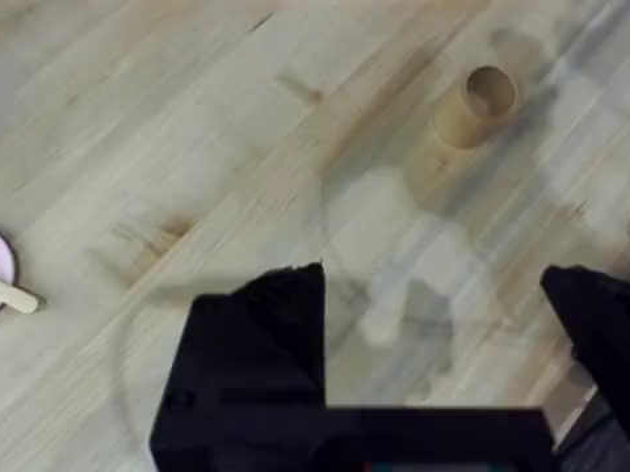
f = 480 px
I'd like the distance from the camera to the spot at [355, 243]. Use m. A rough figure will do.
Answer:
About 0.42 metres.
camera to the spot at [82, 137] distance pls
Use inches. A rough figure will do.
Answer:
Roughly 16 inches.
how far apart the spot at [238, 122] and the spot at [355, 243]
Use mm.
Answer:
Straight line: 147 millimetres.
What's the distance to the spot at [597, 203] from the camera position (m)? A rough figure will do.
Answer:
Estimated at 0.46 metres.
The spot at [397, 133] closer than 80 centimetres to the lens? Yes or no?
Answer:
yes
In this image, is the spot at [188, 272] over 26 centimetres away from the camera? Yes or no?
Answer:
yes
